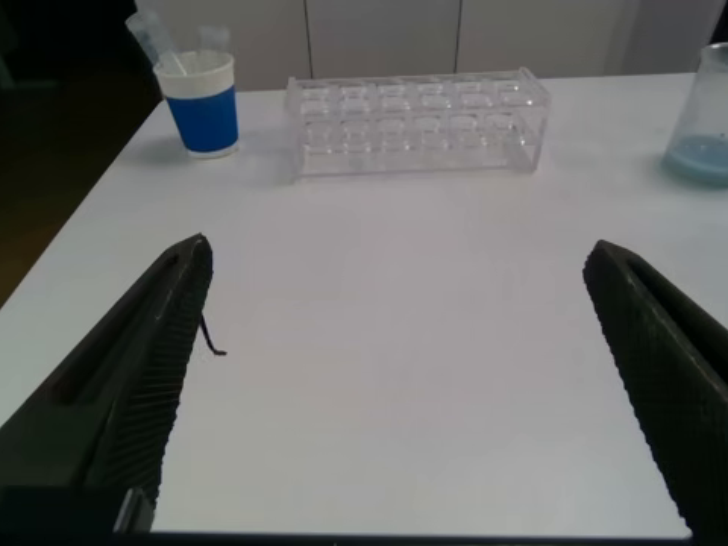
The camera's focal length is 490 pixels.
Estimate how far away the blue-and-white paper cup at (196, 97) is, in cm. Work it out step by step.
Physical size: about 10.6 cm
Edges: (193, 51), (200, 156)
Apparent size = sqrt((200 - 193)^2 + (156 - 51)^2) = 105 px
Distance = focal length * physical size / apparent size = 490 * 10.6 / 105 = 49.5 cm
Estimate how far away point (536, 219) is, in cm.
41.4
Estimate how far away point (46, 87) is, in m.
2.880
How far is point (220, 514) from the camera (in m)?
0.243
